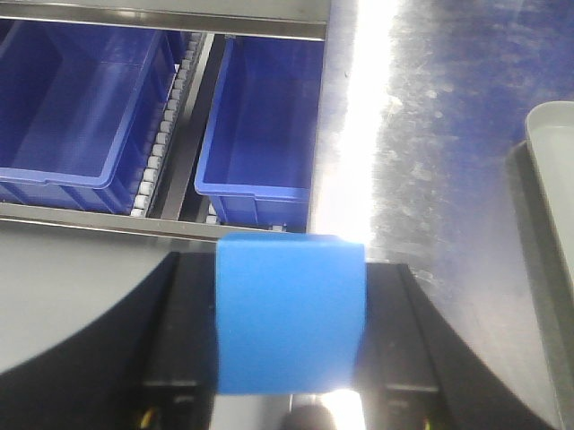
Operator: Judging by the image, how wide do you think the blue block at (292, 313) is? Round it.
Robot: 3 cm
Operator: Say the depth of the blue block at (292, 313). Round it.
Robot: 10 cm
